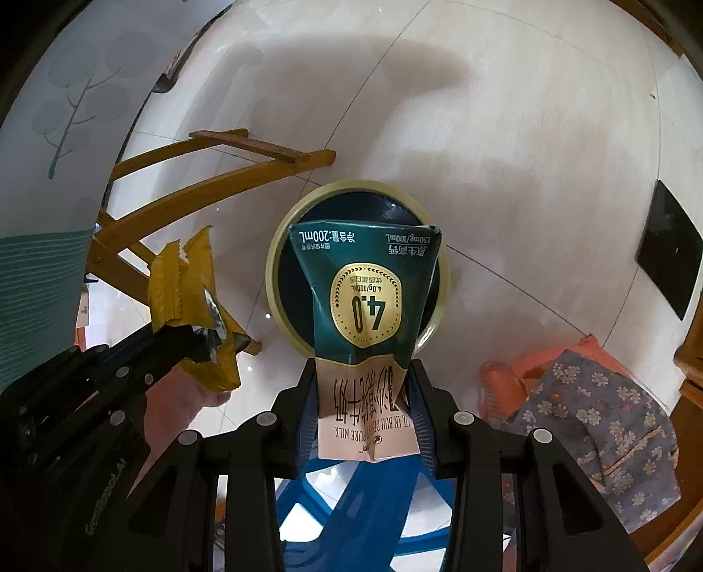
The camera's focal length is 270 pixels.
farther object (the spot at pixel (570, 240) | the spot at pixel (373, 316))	The spot at pixel (570, 240)
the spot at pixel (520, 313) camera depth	516 mm
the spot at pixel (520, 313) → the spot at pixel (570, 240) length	209 mm
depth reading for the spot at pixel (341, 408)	100 mm
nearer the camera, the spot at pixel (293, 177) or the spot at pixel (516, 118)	The spot at pixel (516, 118)
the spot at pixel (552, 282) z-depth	483 mm
